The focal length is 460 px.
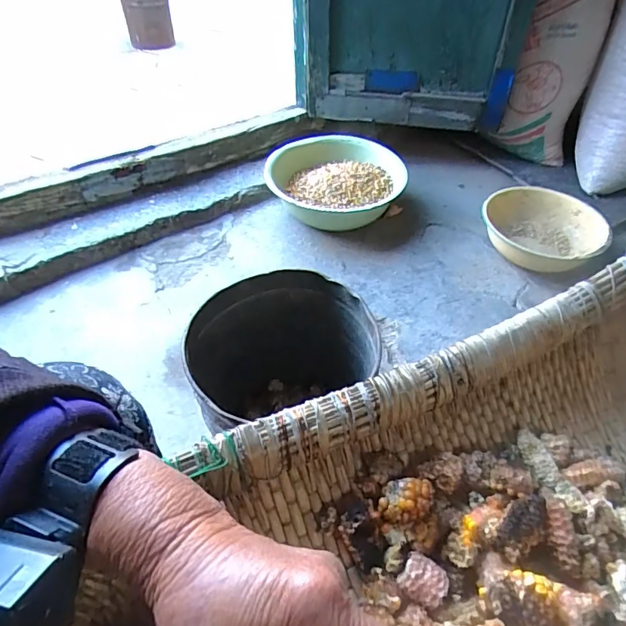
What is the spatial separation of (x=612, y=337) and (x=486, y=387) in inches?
5.35

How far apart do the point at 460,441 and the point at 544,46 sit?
45.57 inches

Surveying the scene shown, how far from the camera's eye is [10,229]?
41.45 inches

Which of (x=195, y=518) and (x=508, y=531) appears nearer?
(x=195, y=518)

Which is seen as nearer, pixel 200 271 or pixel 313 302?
pixel 313 302

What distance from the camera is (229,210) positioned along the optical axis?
3.877 ft

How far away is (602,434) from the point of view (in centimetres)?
39.8

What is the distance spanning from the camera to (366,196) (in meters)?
1.138

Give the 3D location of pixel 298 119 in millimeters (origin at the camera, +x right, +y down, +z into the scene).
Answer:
(-40, -554, 1321)

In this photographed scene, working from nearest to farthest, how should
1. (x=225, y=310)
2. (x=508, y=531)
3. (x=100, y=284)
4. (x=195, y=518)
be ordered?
(x=195, y=518)
(x=508, y=531)
(x=225, y=310)
(x=100, y=284)

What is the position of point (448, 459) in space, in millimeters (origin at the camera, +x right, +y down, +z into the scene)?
(107, 115, 359)

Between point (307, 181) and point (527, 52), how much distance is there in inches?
25.29

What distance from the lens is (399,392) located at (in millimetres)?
359

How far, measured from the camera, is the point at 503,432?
0.393 metres

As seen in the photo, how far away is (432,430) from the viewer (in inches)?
15.20

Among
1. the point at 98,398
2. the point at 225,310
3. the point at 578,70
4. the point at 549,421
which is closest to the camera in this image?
the point at 98,398

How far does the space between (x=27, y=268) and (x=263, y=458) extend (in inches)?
35.08

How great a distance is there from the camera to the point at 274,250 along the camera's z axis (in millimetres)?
1103

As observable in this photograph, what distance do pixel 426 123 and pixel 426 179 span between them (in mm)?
150

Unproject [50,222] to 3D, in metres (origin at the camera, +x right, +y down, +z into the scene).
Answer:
(-0.592, -0.205, 1.084)

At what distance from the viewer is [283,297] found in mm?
669

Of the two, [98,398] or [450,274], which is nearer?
[98,398]

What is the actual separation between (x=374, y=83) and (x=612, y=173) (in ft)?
2.216
